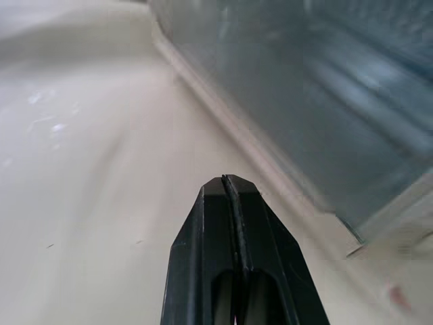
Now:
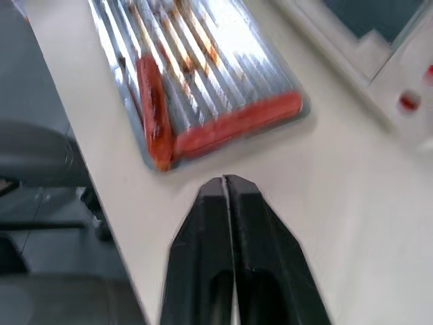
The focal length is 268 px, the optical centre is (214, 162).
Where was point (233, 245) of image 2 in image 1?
on the gripper
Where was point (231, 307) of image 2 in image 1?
on the gripper
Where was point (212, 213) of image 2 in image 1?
on the gripper
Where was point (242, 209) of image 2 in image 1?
on the gripper
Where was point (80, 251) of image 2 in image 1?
out of view
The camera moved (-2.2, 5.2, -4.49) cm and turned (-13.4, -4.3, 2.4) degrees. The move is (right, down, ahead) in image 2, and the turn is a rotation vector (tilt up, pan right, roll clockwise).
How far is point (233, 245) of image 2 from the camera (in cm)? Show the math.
Match in image 1: it moves with the camera, so can't triangulate
Depth by eye: about 6.4 cm
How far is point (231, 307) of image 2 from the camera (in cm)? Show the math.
Match in image 1: it moves with the camera, so can't triangulate
Depth by eye: about 6.1 cm
